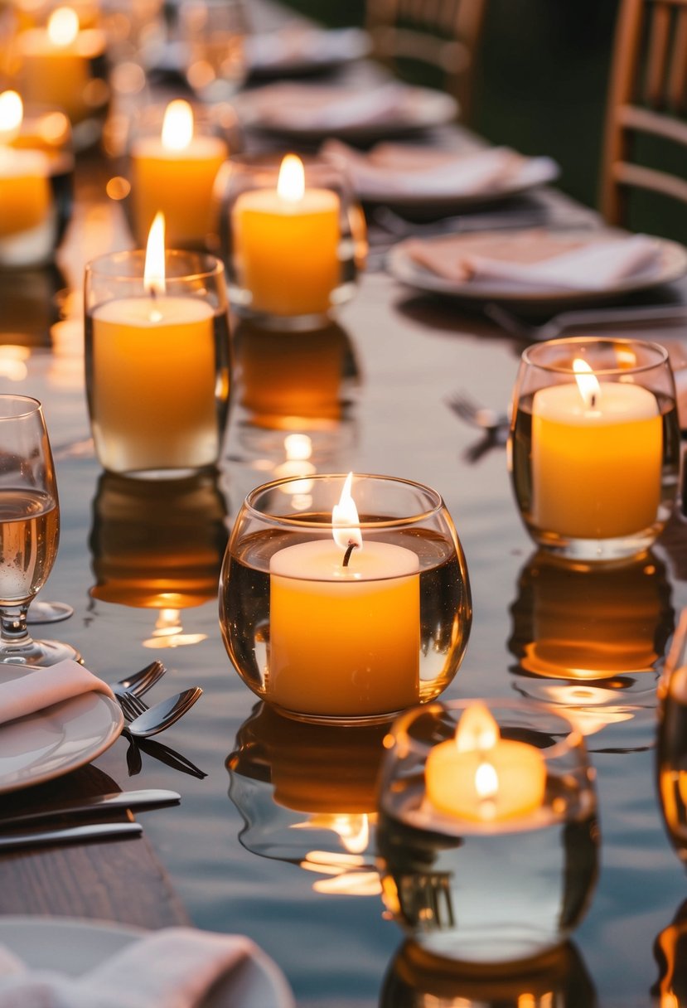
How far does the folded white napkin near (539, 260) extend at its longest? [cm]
19.8
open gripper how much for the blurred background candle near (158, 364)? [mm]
89
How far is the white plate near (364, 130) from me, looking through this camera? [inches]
97.4
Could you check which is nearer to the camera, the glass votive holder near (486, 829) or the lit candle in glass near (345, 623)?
glass votive holder
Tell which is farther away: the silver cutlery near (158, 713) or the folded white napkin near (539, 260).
folded white napkin
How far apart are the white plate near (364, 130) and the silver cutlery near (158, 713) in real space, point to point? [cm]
139.5
